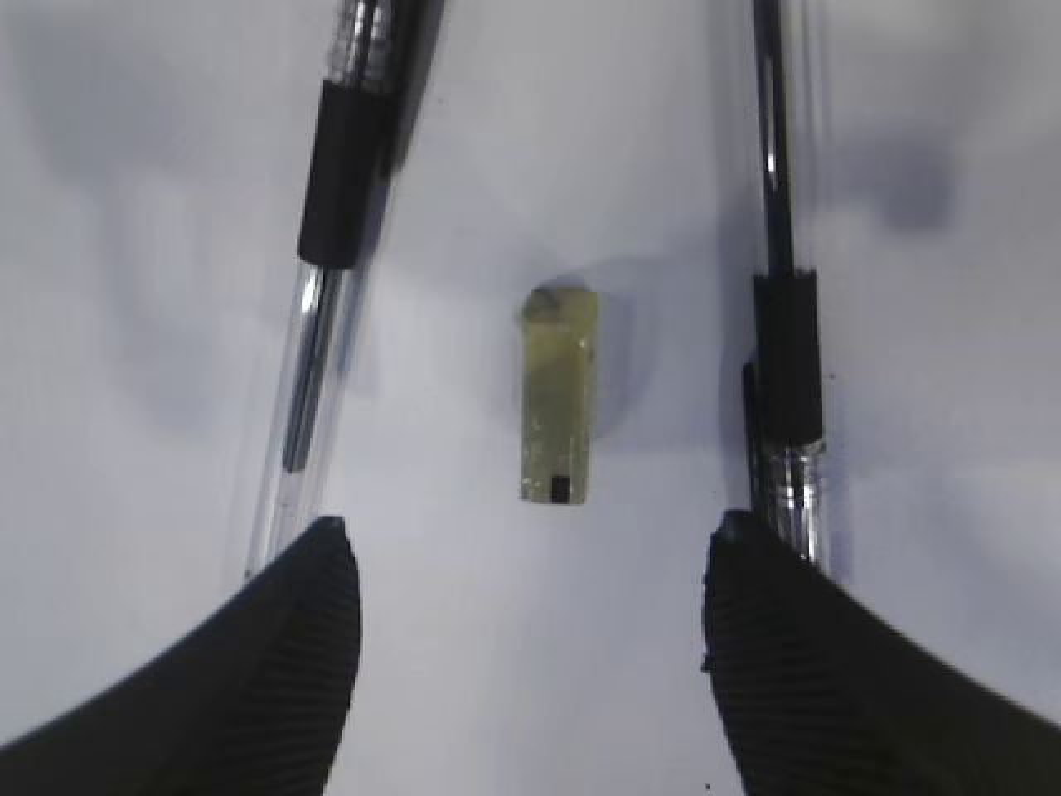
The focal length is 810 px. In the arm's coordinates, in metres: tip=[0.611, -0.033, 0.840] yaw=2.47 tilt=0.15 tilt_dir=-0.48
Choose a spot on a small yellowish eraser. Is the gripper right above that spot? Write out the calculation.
Small yellowish eraser: at (557, 314)
Where the gripper would land: (537, 479)
Error right in the picture ≈ 0.001 m
Error up in the picture ≈ 0.025 m
Picture right, in the arm's axes = (cos(yaw), sin(yaw)) = (cos(2.47), sin(2.47)) = (-0.783, 0.622)
Picture up, in the arm's axes = (-sin(yaw), cos(yaw)) = (-0.622, -0.783)
Move = error right · picture right + error up · picture up = 0.001 · (-0.783, 0.622) + 0.025 · (-0.622, -0.783) = (-0.016, -0.019) m
New position = tip + move = (0.611, -0.033) + (-0.016, -0.019) = (0.595, -0.052) m
Distance to move = √((-0.016)² + (-0.019)²) = 0.025 m
Lined up (within 0.02 m)? 0.025 ≥ 0.02, so no
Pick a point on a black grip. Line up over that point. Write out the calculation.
Black grip: at (786, 299)
Where the gripper would land: (537, 479)
Error right in the picture ≈ 0.039 m
Error up in the picture ≈ 0.027 m
Picture right, in the arm's axes = (cos(yaw), sin(yaw)) = (cos(2.47), sin(2.47)) = (-0.783, 0.622)
Picture up, in the arm's axes = (-sin(yaw), cos(yaw)) = (-0.622, -0.783)
Move = error right · picture right + error up · picture up = 0.039 · (-0.783, 0.622) + 0.027 · (-0.622, -0.783) = (-0.047, 0.003) m
New position = tip + move = (0.611, -0.033) + (-0.047, 0.003) = (0.564, -0.030) m
Distance to move = √((-0.047)² + 0.003²) = 0.047 m
Lined up before the move (within 0.02 m)? 0.047 ≥ 0.02, so no
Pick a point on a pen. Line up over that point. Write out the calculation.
Pen: at (783, 380)
Where the gripper would land: (537, 479)
Error right in the picture ≈ 0.040 m
Error up in the picture ≈ 0.013 m
Picture right, in the arm's axes = (cos(yaw), sin(yaw)) = (cos(2.47), sin(2.47)) = (-0.783, 0.622)
Picture up, in the arm's axes = (-sin(yaw), cos(yaw)) = (-0.622, -0.783)
Move = error right · picture right + error up · picture up = 0.040 · (-0.783, 0.622) + 0.013 · (-0.622, -0.783) = (-0.039, 0.015) m
New position = tip + move = (0.611, -0.033) + (-0.039, 0.015) = (0.572, -0.018) m
Distance to move = √((-0.039)² + 0.015²) = 0.042 m
Lined up before the move (within 0.02 m)? 0.042 ≥ 0.02, so no
